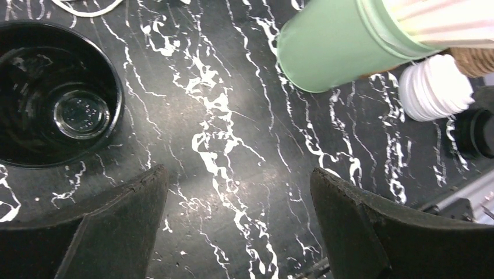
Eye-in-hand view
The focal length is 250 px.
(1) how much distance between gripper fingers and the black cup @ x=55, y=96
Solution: ~18.8 cm
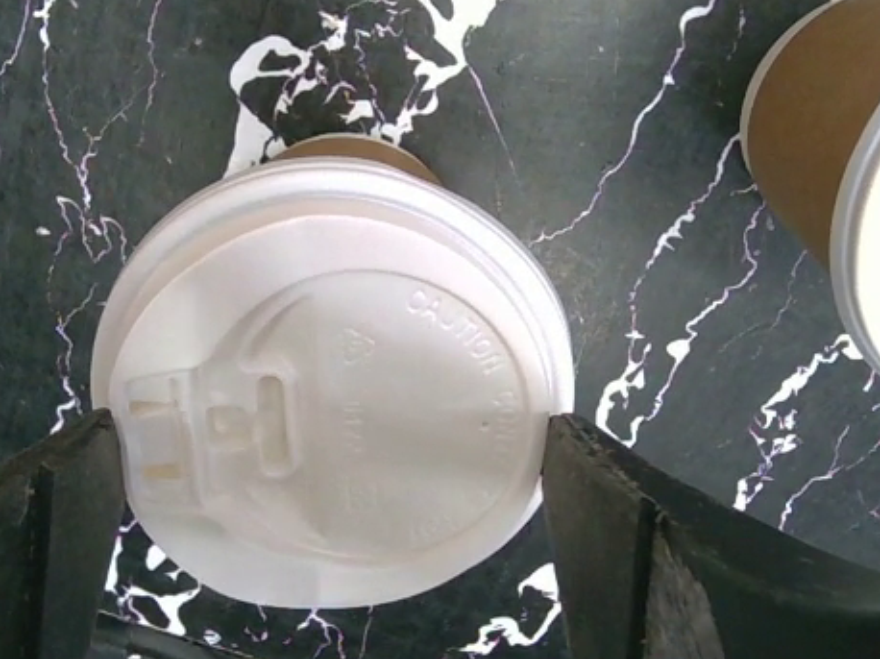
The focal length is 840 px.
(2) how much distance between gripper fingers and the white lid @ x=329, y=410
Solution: ~0.9 cm
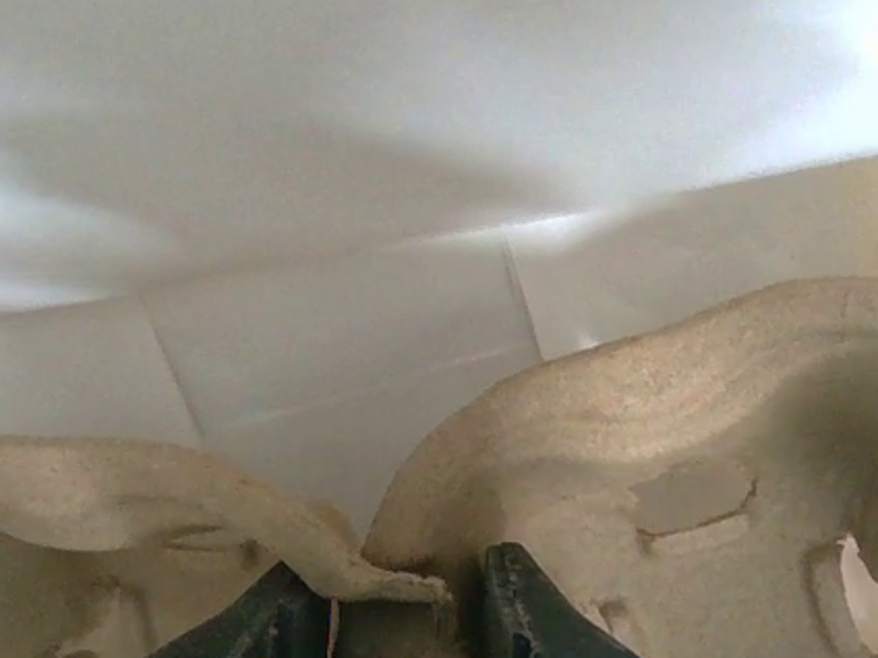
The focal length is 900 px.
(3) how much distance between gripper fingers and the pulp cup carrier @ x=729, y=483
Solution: ~5.7 cm
